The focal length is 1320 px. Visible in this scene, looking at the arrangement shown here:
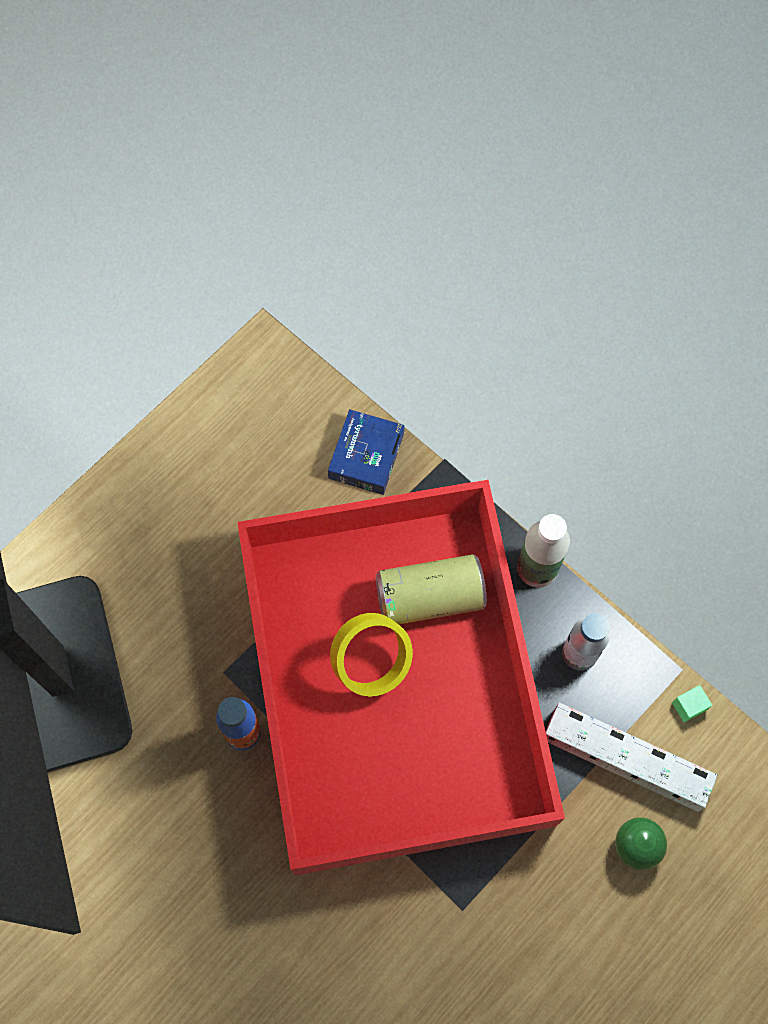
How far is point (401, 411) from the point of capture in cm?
259.1

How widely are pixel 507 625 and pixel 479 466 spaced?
1029mm

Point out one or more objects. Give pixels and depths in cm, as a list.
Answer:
- block (692, 703): 151.7 cm
- bottle (543, 551): 148.8 cm

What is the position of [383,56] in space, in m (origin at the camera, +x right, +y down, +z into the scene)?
(-0.001, -0.995, 2.884)

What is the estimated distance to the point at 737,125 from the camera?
282.6 cm

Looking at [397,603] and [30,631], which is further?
[397,603]

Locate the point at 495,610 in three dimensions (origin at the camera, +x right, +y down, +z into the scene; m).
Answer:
(0.134, 0.118, 1.581)

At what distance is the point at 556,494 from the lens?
2533 mm

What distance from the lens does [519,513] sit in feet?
8.27

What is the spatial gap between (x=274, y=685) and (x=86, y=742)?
0.22 meters

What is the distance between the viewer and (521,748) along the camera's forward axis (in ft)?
5.00

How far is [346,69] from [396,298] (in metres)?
0.57

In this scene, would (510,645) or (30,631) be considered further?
(510,645)

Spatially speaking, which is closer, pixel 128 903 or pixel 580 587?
pixel 128 903

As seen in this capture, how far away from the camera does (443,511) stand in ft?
5.29

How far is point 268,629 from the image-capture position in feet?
5.16

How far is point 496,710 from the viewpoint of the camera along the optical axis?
1540 mm

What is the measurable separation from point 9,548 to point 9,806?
497 mm
